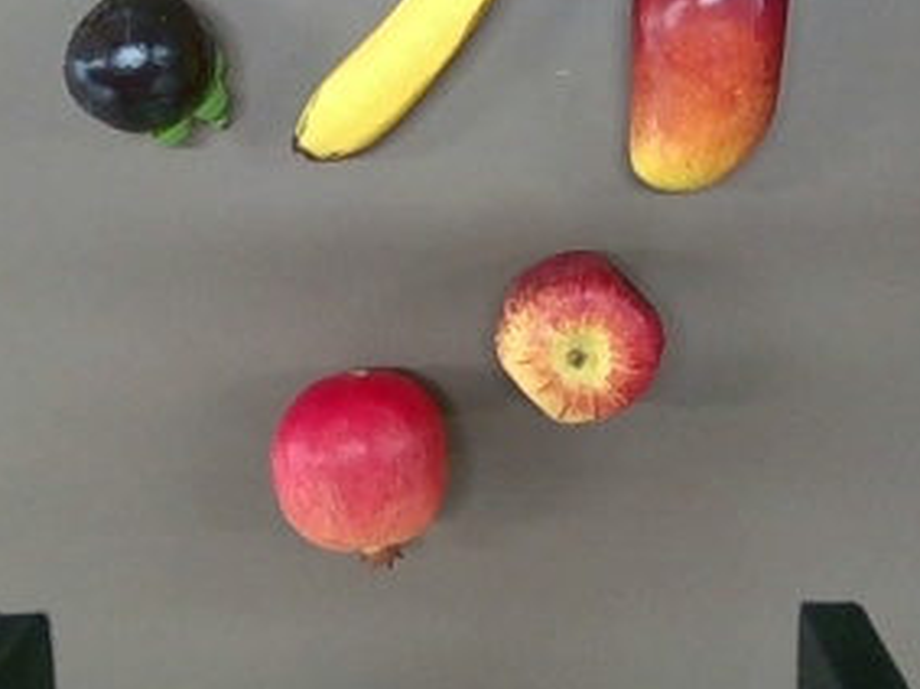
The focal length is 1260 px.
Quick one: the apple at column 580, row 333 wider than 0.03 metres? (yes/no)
yes

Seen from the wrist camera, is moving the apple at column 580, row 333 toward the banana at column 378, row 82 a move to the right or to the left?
left

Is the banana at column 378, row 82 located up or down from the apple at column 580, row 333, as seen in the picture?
up

